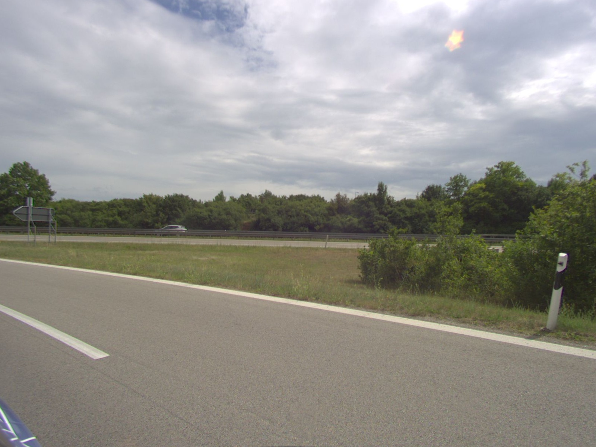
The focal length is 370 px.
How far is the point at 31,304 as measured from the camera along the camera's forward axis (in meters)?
7.01

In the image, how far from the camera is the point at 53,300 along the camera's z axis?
24.5ft

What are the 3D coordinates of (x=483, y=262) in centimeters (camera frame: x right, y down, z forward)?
(629, 128, 1268)

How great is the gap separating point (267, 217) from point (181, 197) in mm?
17053

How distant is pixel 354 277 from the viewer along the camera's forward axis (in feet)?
58.6

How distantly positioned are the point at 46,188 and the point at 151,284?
242ft

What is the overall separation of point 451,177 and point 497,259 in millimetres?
52172

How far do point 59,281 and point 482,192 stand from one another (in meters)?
60.1

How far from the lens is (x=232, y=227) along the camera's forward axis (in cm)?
6081

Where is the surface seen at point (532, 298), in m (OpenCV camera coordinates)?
(6.62, 2.06, 10.60)

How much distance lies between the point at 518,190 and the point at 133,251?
56.3 metres

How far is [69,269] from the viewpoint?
42.4ft

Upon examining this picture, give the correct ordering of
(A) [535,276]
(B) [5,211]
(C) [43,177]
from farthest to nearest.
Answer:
(C) [43,177] → (B) [5,211] → (A) [535,276]

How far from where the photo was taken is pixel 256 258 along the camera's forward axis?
22977 millimetres

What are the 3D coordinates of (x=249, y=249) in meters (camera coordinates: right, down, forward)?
(-3.67, 1.88, 27.84)

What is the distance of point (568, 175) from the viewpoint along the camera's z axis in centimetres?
1227

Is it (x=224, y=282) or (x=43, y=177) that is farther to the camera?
(x=43, y=177)

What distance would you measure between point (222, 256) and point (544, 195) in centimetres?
5282

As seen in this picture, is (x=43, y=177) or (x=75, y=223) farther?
(x=43, y=177)

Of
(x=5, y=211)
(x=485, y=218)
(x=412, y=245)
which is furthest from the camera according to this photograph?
(x=5, y=211)

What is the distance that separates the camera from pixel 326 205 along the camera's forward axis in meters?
66.1

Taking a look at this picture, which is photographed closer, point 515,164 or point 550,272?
point 550,272

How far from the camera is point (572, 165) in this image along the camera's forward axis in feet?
40.3
